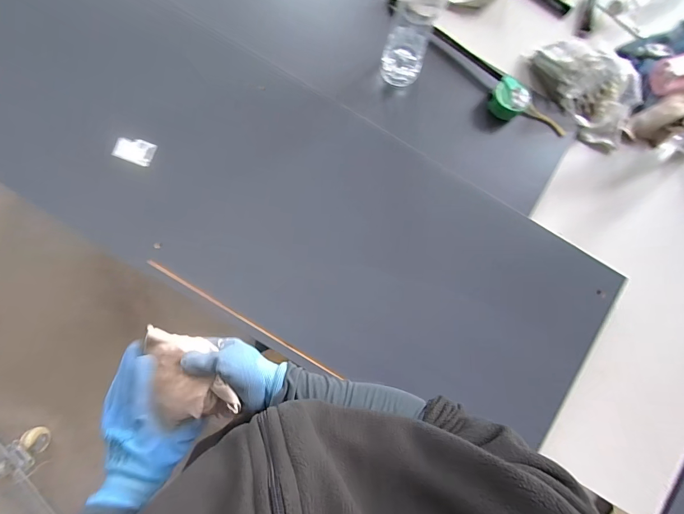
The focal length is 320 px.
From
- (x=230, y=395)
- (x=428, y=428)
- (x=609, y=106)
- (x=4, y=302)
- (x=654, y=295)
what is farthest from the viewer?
(x=4, y=302)

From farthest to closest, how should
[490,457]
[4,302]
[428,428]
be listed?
[4,302], [428,428], [490,457]

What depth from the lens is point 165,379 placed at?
15.45 inches

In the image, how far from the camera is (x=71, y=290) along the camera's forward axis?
1.425 m

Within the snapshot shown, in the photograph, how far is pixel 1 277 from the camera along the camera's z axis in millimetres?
1332

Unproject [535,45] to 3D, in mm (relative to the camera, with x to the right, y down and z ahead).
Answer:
(394, -429, 647)

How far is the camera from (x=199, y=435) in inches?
16.48

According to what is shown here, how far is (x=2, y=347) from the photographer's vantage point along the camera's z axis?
1315mm

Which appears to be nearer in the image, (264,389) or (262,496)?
(262,496)

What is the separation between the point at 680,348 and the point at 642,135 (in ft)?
1.414

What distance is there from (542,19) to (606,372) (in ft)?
2.650

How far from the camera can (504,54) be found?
64.2cm

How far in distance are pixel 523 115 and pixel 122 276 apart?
5.008 feet

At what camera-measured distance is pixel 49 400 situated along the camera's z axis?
1.325 meters

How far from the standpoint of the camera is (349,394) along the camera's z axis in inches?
14.64

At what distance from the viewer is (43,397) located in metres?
1.319

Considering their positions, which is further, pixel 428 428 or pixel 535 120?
pixel 535 120

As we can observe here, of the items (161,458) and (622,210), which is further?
(622,210)

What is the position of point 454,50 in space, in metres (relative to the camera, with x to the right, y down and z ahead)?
(0.209, -0.381, 0.588)

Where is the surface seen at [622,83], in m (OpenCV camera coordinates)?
(0.519, -0.321, 0.590)

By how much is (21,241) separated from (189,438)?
1531 mm

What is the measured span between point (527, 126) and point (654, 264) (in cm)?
58.4

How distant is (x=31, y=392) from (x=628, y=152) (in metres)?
2.101
